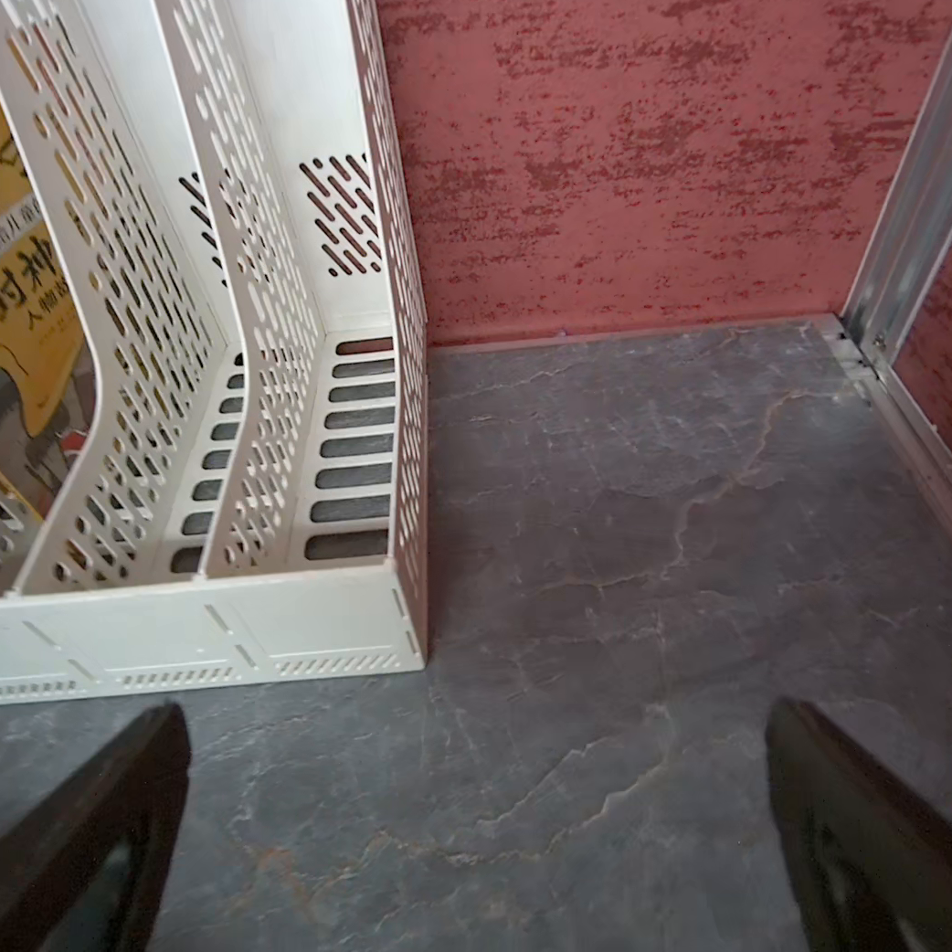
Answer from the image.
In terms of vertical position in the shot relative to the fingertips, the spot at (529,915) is further down.
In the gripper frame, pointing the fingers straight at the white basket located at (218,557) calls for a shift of 11 centimeters to the left and 9 centimeters down.
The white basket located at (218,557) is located 21 centimeters from the end effector's fingertips.
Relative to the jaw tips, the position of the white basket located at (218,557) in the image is higher.
